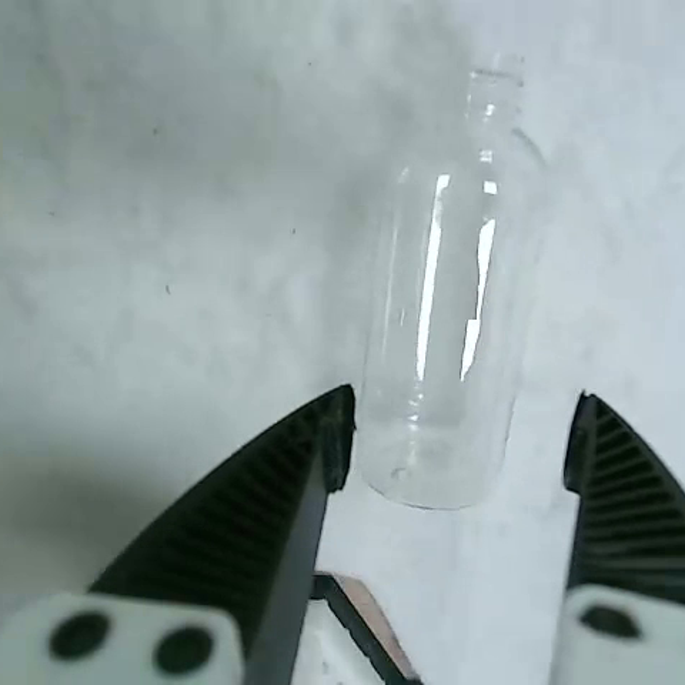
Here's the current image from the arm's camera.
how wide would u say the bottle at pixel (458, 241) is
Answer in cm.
4.5
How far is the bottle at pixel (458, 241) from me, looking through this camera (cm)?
18.1
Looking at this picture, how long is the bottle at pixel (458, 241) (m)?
0.132
